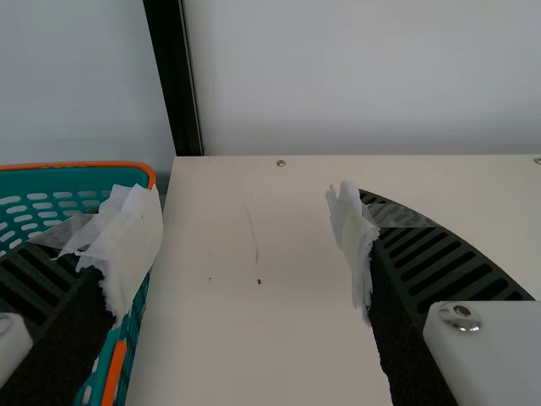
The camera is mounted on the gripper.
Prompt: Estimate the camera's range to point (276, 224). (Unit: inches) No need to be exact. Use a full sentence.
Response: The picture puts point (276, 224) at a depth of 18 inches.

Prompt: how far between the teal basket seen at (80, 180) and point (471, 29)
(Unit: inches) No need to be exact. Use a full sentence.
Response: Going straight from the teal basket seen at (80, 180) to point (471, 29) covers 23 inches.

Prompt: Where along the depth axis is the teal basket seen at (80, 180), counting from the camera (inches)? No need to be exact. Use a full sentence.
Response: In this image, the depth of the teal basket seen at (80, 180) is roughly 18 inches.

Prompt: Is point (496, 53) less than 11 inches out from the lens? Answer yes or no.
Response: No

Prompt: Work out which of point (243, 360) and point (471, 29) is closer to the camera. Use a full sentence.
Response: Between point (471, 29) and point (243, 360), the nearer to the camera turns out to be point (243, 360).

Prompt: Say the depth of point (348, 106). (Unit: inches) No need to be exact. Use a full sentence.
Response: The scene depth at point (348, 106) is 22 inches.

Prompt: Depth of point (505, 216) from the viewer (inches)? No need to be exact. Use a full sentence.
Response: The range from the camera to point (505, 216) is 19 inches.

